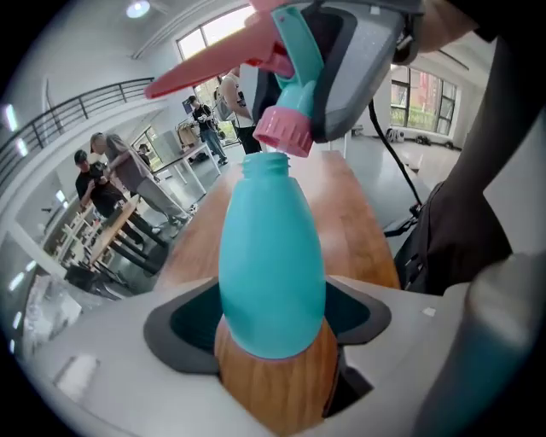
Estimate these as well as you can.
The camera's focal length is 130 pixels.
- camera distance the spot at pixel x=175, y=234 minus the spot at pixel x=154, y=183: 458 millimetres.
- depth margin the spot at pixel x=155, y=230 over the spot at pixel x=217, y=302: 1631 millimetres.
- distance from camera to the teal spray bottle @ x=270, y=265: 54 millimetres.
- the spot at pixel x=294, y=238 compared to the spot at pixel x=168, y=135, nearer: The spot at pixel x=294, y=238.
